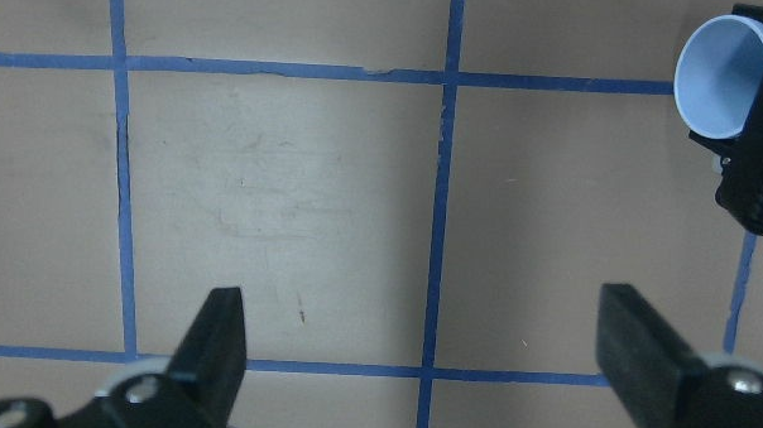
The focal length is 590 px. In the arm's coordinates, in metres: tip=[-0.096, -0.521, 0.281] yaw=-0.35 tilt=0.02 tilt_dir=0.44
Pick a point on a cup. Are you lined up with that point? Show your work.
Cup: at (723, 62)
Spot straight below the gripper: (396, 135)
Error right in the picture ~ 0.210 m
Error up in the picture ~ 0.051 m
Picture right, in the arm's axes = (cos(yaw), sin(yaw)) = (cos(-0.35), sin(-0.35)) = (0.939, -0.343)
Picture up, in the arm's axes = (-sin(yaw), cos(yaw)) = (0.343, 0.939)
Move = error right * picture right + error up * picture up = 0.210 * (0.939, -0.343) + 0.051 * (0.343, 0.939) = (0.215, -0.024) m
New position = tip + move = (-0.096, -0.521) + (0.215, -0.024) = (0.119, -0.545) m
Distance to move = sqrt(0.215**2 + (-0.024)**2) = 0.216 m
Lined up (within 0.02 m)? 0.216 >= 0.02, so no
